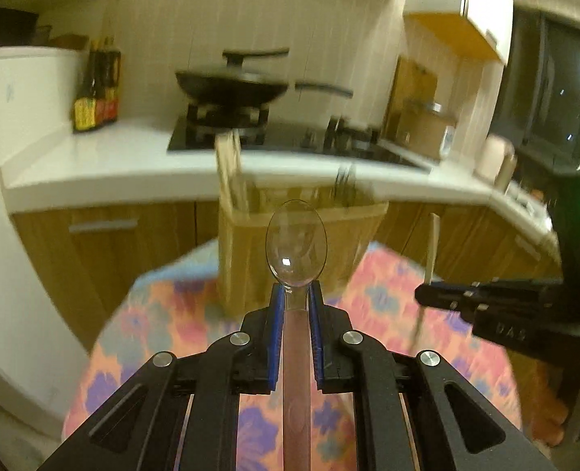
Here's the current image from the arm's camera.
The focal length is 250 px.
Query: Say the depth of the point at (197, 73).
Result: About 44.0 centimeters from the camera.
Query: Where along the depth axis is the point at (173, 159), counting from the camera?
Result: It's about 37.4 centimeters away.
Query: How far from the camera would you say the point at (382, 128) is?
Result: 110.5 centimeters from the camera.
Query: The point at (297, 155) nearer to the lens than the point at (503, 177)?
Result: yes
Query: farther from camera: the point at (167, 148) than the point at (185, 106)?
Result: no
